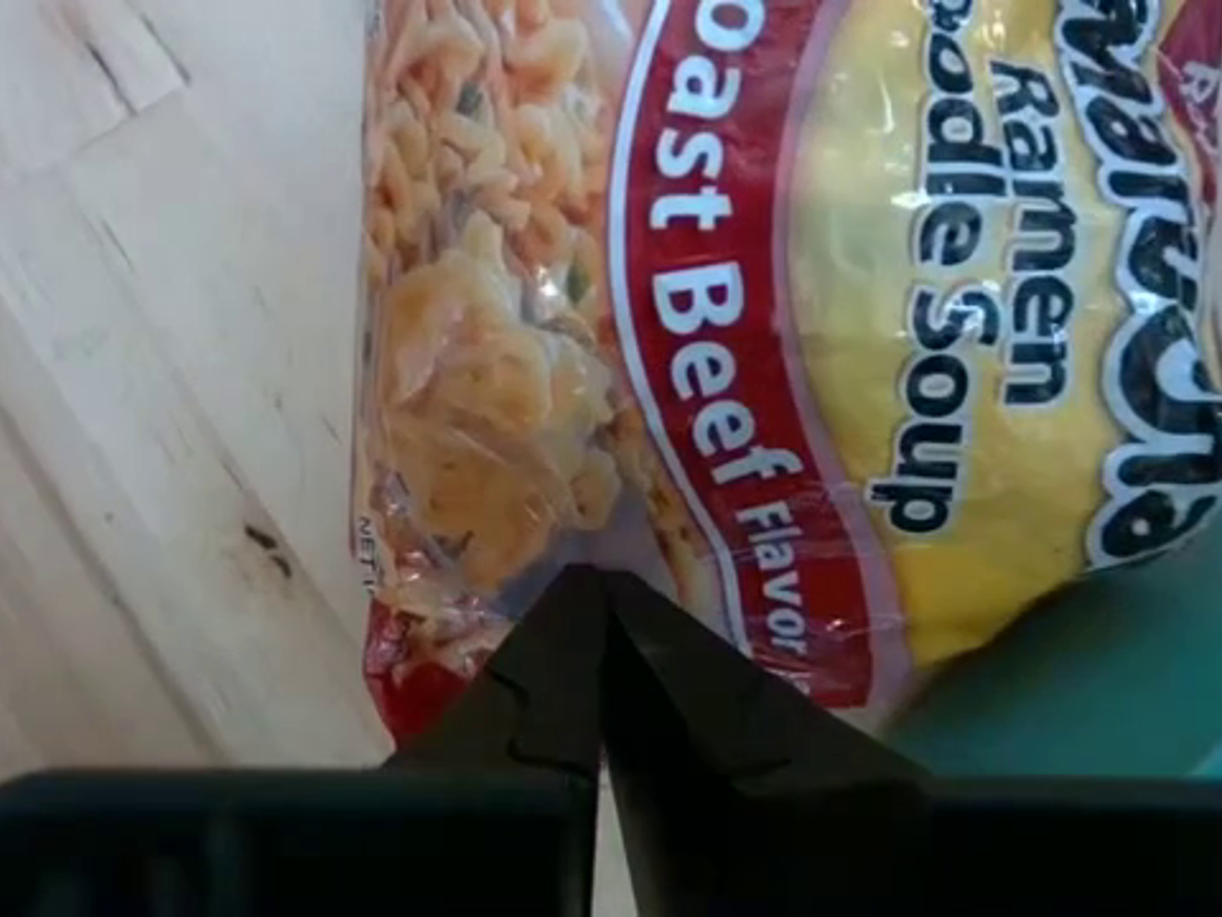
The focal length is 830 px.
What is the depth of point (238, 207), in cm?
13.2
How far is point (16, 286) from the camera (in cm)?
13.0
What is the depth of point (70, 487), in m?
0.130
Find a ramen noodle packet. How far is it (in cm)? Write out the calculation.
Location: (793, 347)
Edges: (365, 368), (1220, 368)
Apparent span = 1220 - 365 = 855 px
Actual span ~ 9.4 cm
Depth = focal length * actual span / apparent span = 830 * 9.4 / 855 = 9.1 cm
